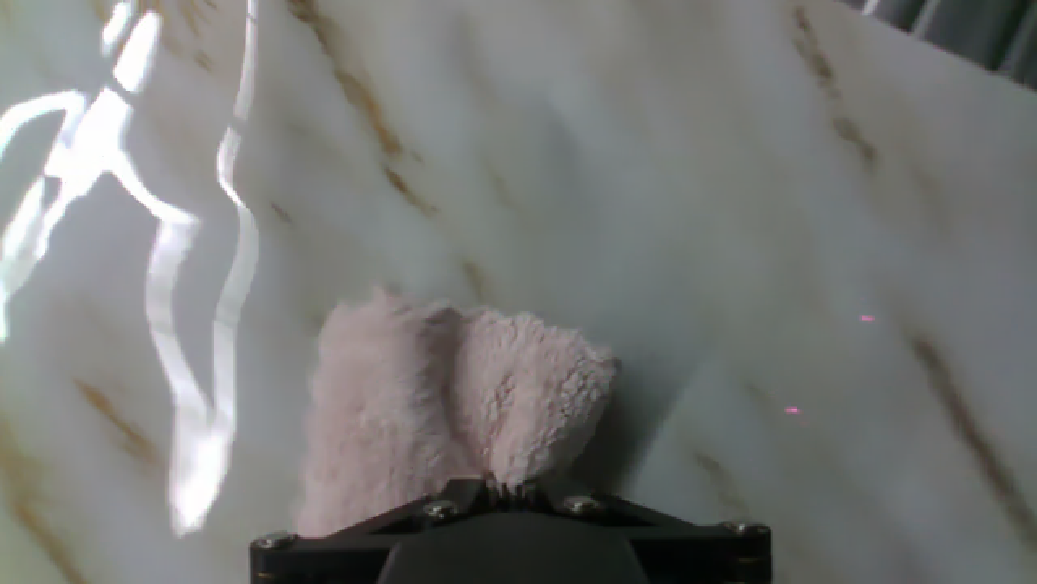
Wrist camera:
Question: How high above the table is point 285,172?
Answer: 0 mm

